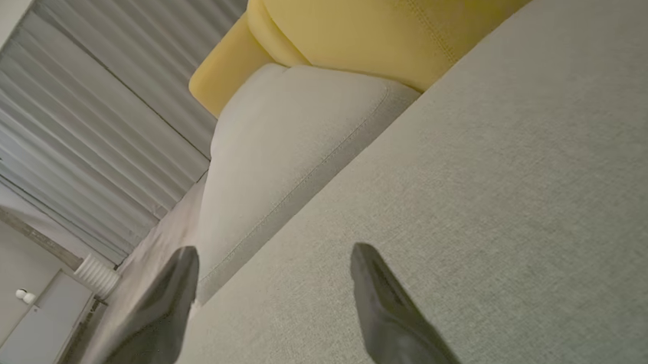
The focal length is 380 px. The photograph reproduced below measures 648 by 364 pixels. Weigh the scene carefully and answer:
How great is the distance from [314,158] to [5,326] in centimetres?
304.0

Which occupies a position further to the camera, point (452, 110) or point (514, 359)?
point (452, 110)

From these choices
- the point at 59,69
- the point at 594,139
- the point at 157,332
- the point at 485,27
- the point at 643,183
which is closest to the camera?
the point at 157,332

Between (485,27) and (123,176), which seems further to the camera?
(123,176)

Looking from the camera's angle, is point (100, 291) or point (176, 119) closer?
point (100, 291)

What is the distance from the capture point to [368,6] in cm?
62.6

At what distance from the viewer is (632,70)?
261 mm

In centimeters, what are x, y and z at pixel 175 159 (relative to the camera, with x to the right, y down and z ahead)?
(-153.9, -24.1, 379.0)

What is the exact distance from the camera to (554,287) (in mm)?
189

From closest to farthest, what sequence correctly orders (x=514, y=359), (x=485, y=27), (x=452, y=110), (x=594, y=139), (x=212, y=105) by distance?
(x=514, y=359) → (x=594, y=139) → (x=452, y=110) → (x=485, y=27) → (x=212, y=105)

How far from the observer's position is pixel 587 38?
0.32 m

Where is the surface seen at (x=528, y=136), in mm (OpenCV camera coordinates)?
(136, -29, 278)

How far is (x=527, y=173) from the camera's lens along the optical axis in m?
0.25

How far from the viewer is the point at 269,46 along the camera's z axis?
2.08m

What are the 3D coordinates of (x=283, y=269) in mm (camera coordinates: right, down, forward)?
(-40, 88, 372)

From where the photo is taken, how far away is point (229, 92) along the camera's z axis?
2.89m

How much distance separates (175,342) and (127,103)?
4.02m

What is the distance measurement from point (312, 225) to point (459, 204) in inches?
6.68

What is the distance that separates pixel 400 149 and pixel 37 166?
14.057 feet

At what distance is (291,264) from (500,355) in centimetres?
21.9

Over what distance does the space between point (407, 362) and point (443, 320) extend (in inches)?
6.02

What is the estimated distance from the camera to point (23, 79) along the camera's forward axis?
327.3cm

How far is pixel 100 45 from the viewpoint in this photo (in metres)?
3.37
